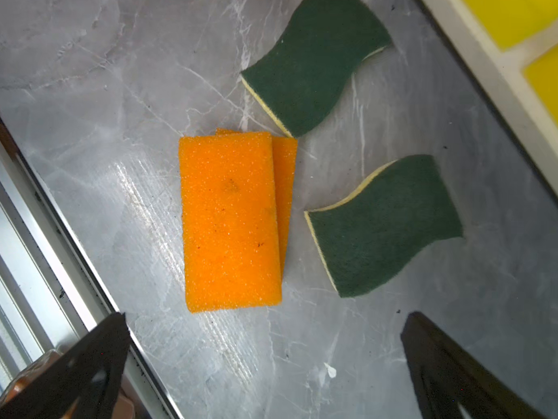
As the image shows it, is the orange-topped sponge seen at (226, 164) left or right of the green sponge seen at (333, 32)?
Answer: left
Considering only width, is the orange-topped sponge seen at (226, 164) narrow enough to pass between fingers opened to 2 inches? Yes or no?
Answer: No.
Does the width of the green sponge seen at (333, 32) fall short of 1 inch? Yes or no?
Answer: No.
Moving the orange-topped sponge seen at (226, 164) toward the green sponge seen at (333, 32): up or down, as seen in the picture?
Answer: up
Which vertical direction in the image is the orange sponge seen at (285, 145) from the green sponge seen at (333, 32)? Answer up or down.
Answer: down
